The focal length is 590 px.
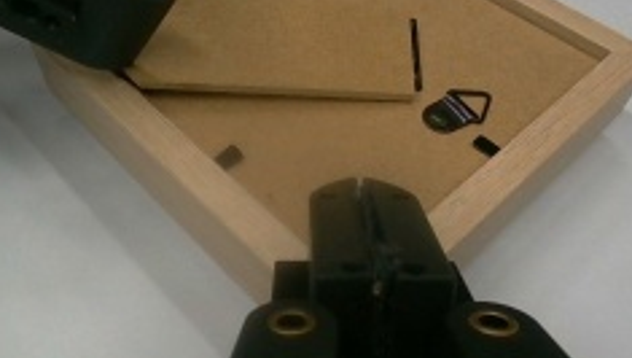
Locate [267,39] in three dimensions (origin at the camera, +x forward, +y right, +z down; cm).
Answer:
(15.3, -1.3, -3.6)

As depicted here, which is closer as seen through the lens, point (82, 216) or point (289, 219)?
point (289, 219)

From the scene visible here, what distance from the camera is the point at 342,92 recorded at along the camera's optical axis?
0.142 meters

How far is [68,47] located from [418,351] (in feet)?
0.331

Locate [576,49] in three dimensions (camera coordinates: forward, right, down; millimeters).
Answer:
(162, 71, -35)

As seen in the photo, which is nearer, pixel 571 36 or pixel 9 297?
pixel 9 297

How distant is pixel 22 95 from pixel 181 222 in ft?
0.260

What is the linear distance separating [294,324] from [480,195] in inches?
2.32

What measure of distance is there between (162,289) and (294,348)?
85mm

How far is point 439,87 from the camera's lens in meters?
0.152

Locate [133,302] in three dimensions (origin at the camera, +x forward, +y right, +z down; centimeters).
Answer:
(13.9, -4.4, 3.0)

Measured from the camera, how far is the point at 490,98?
0.149 metres

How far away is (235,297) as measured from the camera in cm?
14.1

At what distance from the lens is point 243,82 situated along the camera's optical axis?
5.68 inches

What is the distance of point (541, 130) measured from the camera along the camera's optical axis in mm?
138

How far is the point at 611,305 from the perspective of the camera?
14.5 centimetres

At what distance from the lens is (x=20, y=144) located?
0.552 feet

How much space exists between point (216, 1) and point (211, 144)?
0.145ft

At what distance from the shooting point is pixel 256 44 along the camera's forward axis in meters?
0.152

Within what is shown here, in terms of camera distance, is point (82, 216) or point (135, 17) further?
point (82, 216)

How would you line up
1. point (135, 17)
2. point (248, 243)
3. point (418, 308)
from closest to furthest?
point (418, 308), point (248, 243), point (135, 17)

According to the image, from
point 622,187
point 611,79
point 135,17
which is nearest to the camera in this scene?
point 135,17

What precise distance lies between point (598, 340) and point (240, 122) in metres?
0.100
